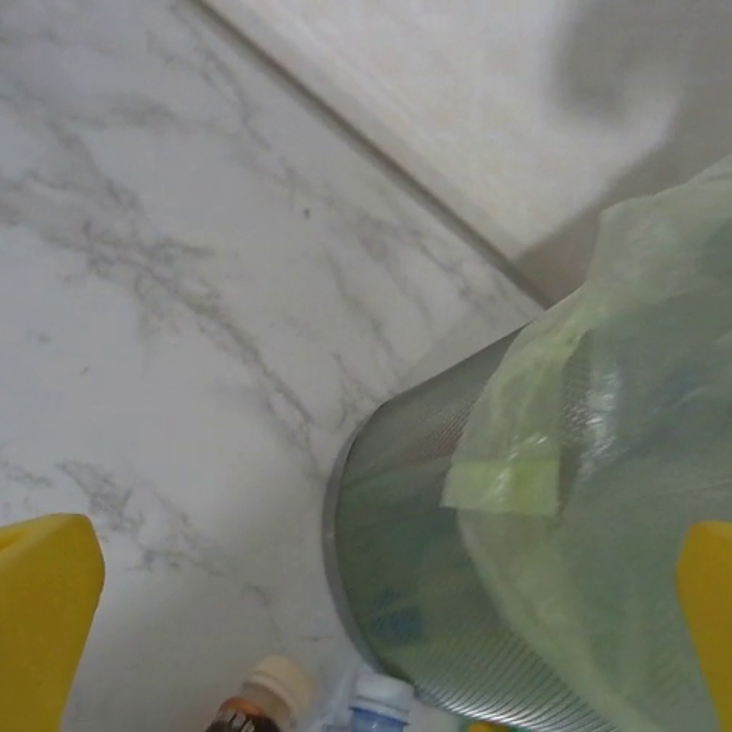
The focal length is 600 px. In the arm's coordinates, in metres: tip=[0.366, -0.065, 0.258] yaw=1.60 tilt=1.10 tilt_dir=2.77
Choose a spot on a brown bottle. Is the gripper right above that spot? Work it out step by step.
Brown bottle: at (273, 697)
Spot straight below the gripper: (64, 607)
Gap right in the image ≈ 0.098 m
Gap up in the image ≈ -0.037 m
Image right, in the arm's axes = (cos(yaw), sin(yaw)) = (cos(1.60), sin(1.60)) = (-0.029, 1.000)
Image up, in the arm's axes = (-sin(yaw), cos(yaw)) = (-1.000, -0.029)
Move = gap right × image right + gap up × image up = 0.098 × (-0.029, 1.000) + (-0.037) × (-1.000, -0.029) = (0.034, 0.099) m
New position = tip + move = (0.366, -0.065) + (0.034, 0.099) = (0.400, 0.034) m
Length of the move = √(0.034² + 0.099²) = 0.105 m
Lined up (within 0.02 m)? 0.105 ≥ 0.02, so no
